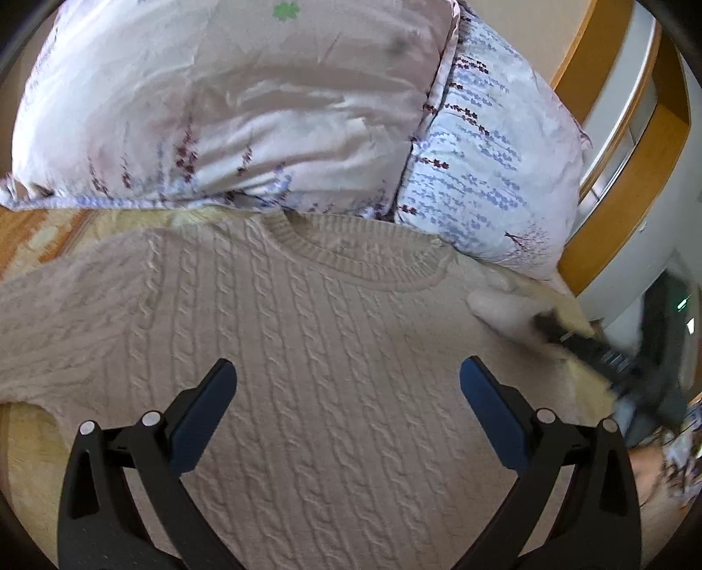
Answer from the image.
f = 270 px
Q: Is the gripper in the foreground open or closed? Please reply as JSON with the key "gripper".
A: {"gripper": "open"}
Q: Which of the two, the sweater seen at column 333, row 350 or pixel column 316, row 287, is further from the camera?
A: It would be pixel column 316, row 287.
Q: Tell me the distance from the viewpoint to the pink floral pillow seen at column 228, row 105. Answer in metres.
A: Maybe 0.174 m.
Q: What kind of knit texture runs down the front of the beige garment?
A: It has vertical cable-knit braids running down it.
Q: Need depth of pixel column 375, row 352 from the camera. Answer in metres.
A: 0.197 m, roughly.
Q: Seen from the camera, which is farther off, pixel column 488, row 333 or pixel column 203, row 297?
A: Farther: pixel column 488, row 333
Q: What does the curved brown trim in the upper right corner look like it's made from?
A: It looks like it's made of wood.
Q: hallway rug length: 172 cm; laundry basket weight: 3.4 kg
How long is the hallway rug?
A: The hallway rug is 172 cm long.
